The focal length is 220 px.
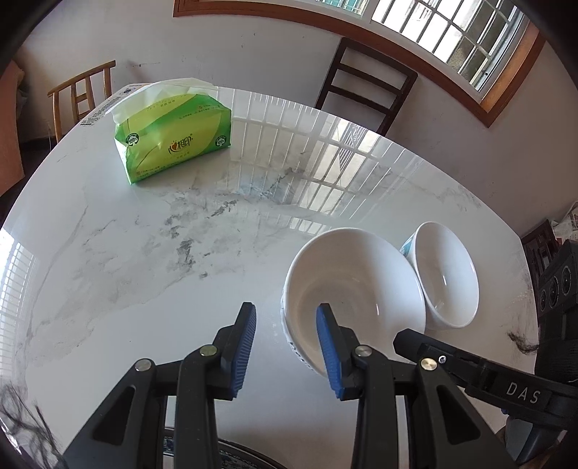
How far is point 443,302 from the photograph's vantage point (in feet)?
0.68

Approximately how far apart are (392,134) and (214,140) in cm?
96.3

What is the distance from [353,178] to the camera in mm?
285

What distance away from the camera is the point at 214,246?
0.20m

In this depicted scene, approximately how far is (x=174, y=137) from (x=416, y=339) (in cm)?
27.1

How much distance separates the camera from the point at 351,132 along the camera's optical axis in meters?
0.35

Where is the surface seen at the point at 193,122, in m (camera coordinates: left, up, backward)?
(0.097, 0.133, -0.192)

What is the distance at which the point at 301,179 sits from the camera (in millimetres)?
257

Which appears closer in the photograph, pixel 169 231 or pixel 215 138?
pixel 169 231

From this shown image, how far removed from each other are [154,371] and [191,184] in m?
0.20

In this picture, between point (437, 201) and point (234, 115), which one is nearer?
point (234, 115)

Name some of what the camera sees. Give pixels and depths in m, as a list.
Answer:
- green tissue pack (173, 134): 0.185 m
- wide bowl (351, 288): 0.181 m
- deeper bowl (445, 274): 0.213 m
- glossy white marble table (145, 253): 0.174 m

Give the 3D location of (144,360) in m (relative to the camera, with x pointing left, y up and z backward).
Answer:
(0.054, -0.043, -0.065)

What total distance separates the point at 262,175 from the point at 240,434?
26.1 cm

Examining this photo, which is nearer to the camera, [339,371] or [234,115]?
[339,371]

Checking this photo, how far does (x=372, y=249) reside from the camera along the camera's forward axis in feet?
0.54

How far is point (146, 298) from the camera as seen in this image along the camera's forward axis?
0.520 ft

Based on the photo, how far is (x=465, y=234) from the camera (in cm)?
31.3
